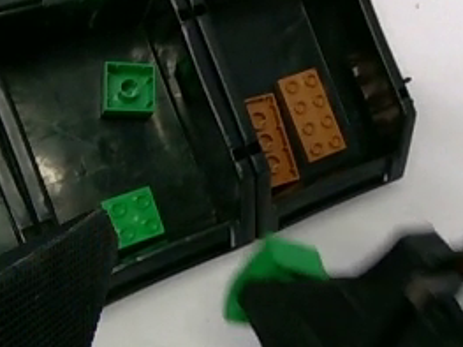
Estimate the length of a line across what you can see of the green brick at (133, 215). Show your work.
True span: about 3.2 cm
Opposite edges: (125, 194), (143, 242)
Span in the image = sqrt((143 - 125)^2 + (242 - 194)^2) = 51 px
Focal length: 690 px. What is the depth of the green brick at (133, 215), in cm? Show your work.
Depth = focal length * true span / span in the image = 690 * 3.2 / 51 = 43.3 cm
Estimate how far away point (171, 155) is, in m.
0.468
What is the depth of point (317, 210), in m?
0.473
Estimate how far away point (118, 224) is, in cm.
42.7
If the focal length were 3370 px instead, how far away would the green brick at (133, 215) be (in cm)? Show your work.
Depth = focal length * true span / span in the image = 3370 * 3.2 / 51 = 211.5 cm
